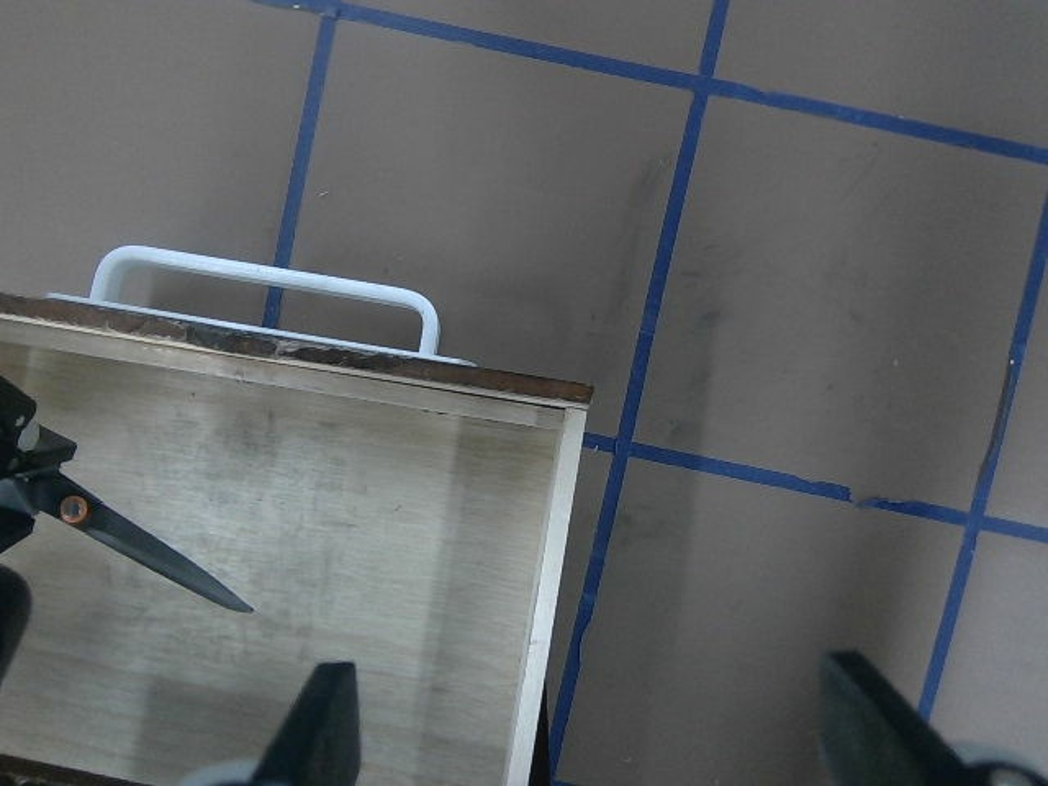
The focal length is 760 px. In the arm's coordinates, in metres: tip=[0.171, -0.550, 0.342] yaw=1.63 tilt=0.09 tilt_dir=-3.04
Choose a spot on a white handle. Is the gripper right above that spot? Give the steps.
White handle: at (125, 257)
Going straight down, the gripper lands at: (560, 519)
Offset right in the picture ≈ -0.201 m
Offset up in the picture ≈ 0.126 m
Picture right, in the arm's axes = (cos(yaw), sin(yaw)) = (cos(1.63), sin(1.63)) = (-0.059, 0.998)
Picture up, in the arm's axes = (-sin(yaw), cos(yaw)) = (-0.998, -0.059)
Move = offset right × picture right + offset up × picture up = -0.201 × (-0.059, 0.998) + 0.126 × (-0.998, -0.059) = (-0.114, -0.208) m
Target = tip + move = (0.171, -0.550) + (-0.114, -0.208) = (0.057, -0.758) m
Distance to move = √((-0.114)² + (-0.208)²) = 0.237 m
Lined up (within 0.02 m)? 0.237 ≥ 0.02, so no
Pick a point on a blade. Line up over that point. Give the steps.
Blade: at (53, 490)
Going straight down, the gripper lands at: (560, 519)
Offset right in the picture ≈ -0.198 m
Offset up in the picture ≈ 0.025 m
Picture right, in the arm's axes = (cos(yaw), sin(yaw)) = (cos(1.63), sin(1.63)) = (-0.059, 0.998)
Picture up, in the arm's axes = (-sin(yaw), cos(yaw)) = (-0.998, -0.059)
Move = offset right × picture right + offset up × picture up = -0.198 × (-0.059, 0.998) + 0.025 × (-0.998, -0.059) = (-0.013, -0.199) m
Target = tip + move = (0.171, -0.550) + (-0.013, -0.199) = (0.158, -0.749) m
Distance to move = √((-0.013)² + (-0.199)²) = 0.199 m
Lined up already (within 0.02 m)? 0.199 ≥ 0.02, so no
